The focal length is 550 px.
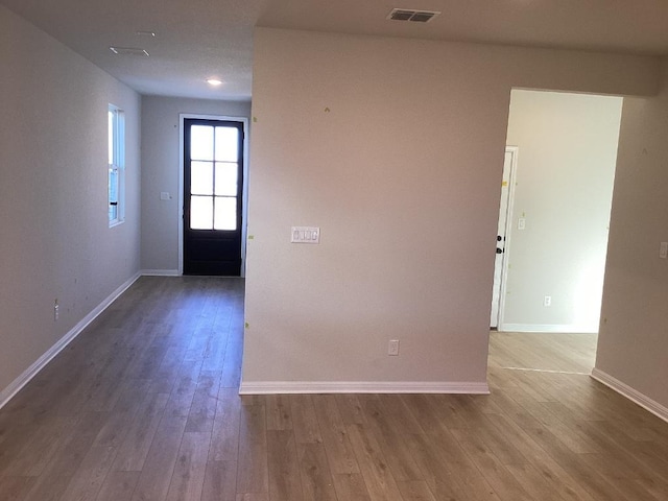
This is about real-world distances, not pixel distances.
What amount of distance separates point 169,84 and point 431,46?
3745 mm

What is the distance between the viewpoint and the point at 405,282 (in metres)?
3.80

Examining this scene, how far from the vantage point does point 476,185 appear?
3758 mm

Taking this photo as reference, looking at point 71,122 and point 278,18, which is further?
point 71,122

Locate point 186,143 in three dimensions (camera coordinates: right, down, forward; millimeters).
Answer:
(-2099, -1520, 7770)

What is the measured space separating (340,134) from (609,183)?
3.54 m

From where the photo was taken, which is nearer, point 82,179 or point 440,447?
point 440,447

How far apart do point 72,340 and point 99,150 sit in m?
1.91

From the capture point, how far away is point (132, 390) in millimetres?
3693

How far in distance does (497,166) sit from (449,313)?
1073 mm

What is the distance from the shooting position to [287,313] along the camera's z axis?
372 centimetres

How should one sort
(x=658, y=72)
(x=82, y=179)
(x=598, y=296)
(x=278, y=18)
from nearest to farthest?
(x=278, y=18), (x=658, y=72), (x=82, y=179), (x=598, y=296)

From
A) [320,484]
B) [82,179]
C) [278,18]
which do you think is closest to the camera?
[320,484]

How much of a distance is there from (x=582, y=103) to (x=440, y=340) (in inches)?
127

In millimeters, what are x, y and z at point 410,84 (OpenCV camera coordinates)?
(506, -1098, 3607)

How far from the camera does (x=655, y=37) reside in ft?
10.7

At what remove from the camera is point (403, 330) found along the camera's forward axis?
12.6 feet

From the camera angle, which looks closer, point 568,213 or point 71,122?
point 71,122

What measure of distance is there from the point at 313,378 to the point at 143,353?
1566 mm

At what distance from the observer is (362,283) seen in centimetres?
376

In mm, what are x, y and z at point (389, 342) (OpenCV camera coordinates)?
(392, 648, 3834)

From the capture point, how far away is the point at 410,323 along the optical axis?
3.84 m

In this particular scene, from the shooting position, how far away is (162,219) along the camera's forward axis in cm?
778
